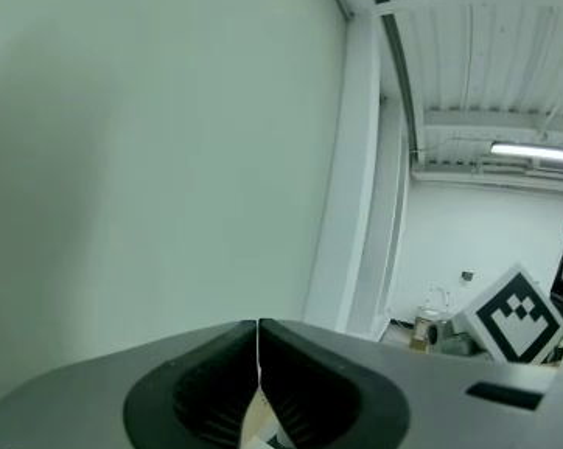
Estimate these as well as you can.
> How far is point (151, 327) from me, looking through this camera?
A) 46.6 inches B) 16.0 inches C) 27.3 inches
B)
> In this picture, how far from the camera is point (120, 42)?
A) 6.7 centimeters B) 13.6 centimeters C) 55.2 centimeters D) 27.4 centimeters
D)
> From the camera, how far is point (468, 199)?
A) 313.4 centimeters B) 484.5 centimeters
A)
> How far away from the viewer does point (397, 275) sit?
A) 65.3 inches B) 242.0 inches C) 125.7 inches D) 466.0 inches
C)
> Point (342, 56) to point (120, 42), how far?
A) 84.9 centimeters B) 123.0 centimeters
B)
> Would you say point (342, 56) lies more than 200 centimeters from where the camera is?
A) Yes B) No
B)
